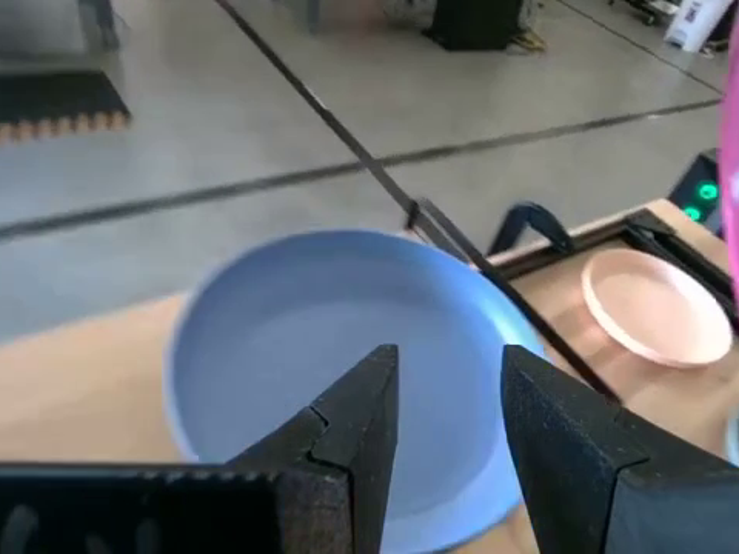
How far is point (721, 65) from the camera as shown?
477.4cm

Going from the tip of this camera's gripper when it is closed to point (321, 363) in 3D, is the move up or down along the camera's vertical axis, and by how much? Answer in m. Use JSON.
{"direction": "down", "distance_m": 0.027}

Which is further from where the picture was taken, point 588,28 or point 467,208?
point 588,28

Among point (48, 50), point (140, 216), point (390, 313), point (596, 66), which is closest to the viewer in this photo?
point (390, 313)

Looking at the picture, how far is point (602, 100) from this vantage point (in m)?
3.516

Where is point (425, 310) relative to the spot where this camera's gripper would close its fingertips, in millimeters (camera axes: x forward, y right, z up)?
(204, 16, -1)

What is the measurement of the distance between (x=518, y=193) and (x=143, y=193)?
5.442 ft

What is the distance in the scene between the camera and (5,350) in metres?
0.270

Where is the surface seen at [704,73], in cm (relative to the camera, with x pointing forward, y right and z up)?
(447.6, 319.2, 194.8)

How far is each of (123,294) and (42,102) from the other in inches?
48.41

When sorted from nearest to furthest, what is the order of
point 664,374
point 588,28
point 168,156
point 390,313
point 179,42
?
1. point 390,313
2. point 664,374
3. point 168,156
4. point 179,42
5. point 588,28

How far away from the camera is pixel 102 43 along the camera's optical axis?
272.8 centimetres

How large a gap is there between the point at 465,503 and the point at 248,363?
129mm

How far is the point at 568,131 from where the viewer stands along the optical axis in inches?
120.00

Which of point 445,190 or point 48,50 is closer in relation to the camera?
point 445,190

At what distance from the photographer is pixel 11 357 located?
0.267 meters

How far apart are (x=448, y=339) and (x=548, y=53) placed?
442.1 centimetres

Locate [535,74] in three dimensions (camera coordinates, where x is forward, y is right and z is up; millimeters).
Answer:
(3622, 1235, 1508)

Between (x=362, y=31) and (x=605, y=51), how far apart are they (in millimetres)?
2376

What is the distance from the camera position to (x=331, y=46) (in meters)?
3.254

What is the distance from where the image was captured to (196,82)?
263.2 centimetres

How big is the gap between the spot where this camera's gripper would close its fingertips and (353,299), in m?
0.198

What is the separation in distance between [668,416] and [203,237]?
164.4cm

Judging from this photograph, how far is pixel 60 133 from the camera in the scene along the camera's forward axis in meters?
2.128

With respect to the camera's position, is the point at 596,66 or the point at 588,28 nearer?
the point at 596,66

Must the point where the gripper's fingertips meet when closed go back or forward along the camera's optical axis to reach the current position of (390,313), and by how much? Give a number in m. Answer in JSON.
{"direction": "forward", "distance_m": 0.196}

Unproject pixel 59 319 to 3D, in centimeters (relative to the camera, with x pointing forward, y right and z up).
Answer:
(150.0, -88.8, -12.2)
